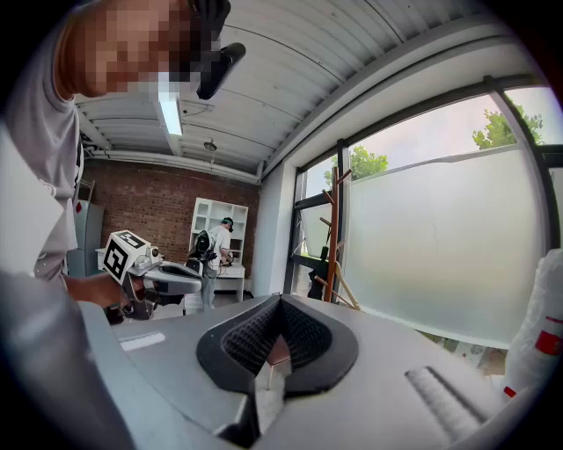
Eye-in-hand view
depth reading for the spot at (281,104) - 1.28 m
shallower of the spot at (351,212) and the white shelving at (215,215) - the spot at (351,212)
more distant: the spot at (307,214) or the spot at (266,224) - the spot at (266,224)
the spot at (196,241) z-depth - 1.69 m
farther one between the spot at (226,156) and the spot at (313,248) - the spot at (226,156)
